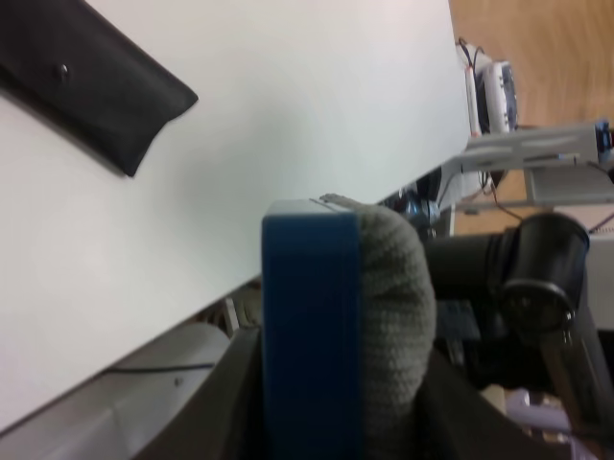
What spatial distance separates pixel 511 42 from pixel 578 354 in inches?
124.39

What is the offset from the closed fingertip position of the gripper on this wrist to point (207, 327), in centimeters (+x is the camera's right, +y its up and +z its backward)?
(-12.3, -8.5, -56.5)

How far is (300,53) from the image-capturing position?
22.05 inches

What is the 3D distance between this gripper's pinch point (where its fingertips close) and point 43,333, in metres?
0.288

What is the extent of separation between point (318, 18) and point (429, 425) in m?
0.555

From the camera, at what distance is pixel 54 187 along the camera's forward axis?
1.188 ft

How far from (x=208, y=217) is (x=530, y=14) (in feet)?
11.012

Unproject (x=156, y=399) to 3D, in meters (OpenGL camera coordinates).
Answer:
(-0.159, -0.174, -0.611)

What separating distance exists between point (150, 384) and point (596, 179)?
1.111m

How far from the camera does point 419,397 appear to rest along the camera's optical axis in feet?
0.295

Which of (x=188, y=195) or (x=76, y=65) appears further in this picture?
(x=188, y=195)

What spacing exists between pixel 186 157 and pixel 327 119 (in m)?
0.194

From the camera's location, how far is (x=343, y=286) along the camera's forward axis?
0.272 ft

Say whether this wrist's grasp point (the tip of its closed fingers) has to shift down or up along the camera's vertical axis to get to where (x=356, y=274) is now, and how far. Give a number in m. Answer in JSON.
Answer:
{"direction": "up", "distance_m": 0.022}

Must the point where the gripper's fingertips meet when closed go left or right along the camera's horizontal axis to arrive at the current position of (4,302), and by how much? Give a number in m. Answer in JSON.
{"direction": "left", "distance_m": 0.178}

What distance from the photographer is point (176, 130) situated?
0.438 metres

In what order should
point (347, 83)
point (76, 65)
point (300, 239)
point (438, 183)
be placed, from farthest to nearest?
point (438, 183), point (347, 83), point (76, 65), point (300, 239)

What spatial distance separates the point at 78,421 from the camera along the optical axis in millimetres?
542

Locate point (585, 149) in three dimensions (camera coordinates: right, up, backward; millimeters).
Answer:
(505, 151, -1083)

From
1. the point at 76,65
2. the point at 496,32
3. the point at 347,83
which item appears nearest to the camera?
the point at 76,65

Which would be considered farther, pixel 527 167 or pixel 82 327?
pixel 527 167

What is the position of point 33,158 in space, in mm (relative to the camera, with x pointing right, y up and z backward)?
(-165, 43, -352)

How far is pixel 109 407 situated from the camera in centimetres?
56.7

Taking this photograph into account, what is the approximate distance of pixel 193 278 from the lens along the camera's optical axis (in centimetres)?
44.7

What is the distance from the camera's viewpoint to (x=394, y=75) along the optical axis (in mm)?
704

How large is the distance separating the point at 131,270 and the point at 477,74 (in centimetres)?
120.6

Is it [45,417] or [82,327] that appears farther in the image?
[45,417]
